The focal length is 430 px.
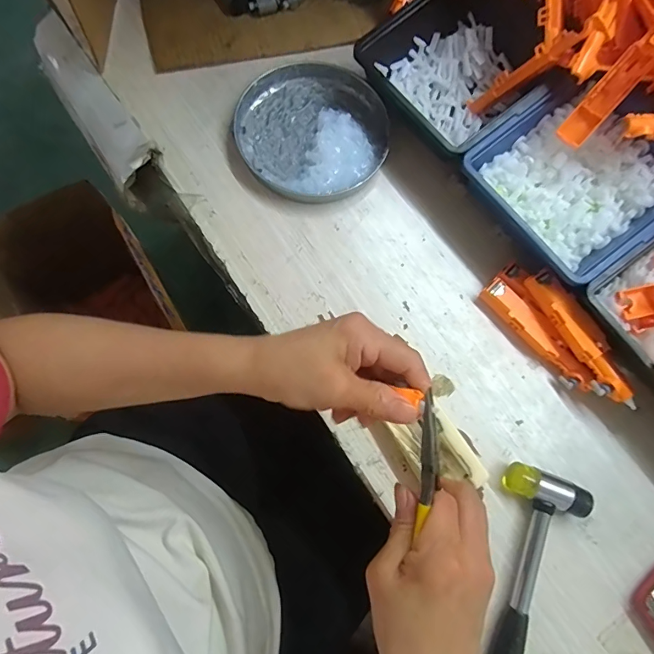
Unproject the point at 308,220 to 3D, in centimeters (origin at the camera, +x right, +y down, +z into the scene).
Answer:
(-1.7, -9.9, 39.9)

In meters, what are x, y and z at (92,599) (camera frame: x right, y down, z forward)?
(-0.116, 0.135, 0.212)

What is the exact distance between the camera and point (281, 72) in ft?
1.42

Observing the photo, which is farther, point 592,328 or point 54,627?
point 592,328

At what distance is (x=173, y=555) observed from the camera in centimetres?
33.4

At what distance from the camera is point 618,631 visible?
334 millimetres

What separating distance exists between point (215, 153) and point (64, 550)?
336 mm

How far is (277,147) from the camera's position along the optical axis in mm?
416

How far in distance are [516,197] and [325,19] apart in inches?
11.25

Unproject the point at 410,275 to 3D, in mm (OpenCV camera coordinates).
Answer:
(77, -48, 394)

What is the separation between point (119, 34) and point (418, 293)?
1.275 feet

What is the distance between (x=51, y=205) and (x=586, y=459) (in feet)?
2.70

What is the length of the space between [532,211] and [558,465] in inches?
8.55

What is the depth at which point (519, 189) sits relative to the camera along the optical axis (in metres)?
0.38

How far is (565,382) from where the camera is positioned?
1.215 ft

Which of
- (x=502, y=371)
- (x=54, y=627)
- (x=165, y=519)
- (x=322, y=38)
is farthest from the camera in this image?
(x=322, y=38)

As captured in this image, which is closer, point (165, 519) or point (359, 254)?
point (165, 519)

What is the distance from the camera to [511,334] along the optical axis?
0.38 meters

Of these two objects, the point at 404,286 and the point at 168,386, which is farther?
the point at 404,286

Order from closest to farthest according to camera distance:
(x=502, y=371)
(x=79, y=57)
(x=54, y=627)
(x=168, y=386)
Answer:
(x=54, y=627) → (x=168, y=386) → (x=502, y=371) → (x=79, y=57)

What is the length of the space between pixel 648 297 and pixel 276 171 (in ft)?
1.09

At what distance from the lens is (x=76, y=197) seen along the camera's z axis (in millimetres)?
718

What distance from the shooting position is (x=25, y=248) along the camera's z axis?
729 mm
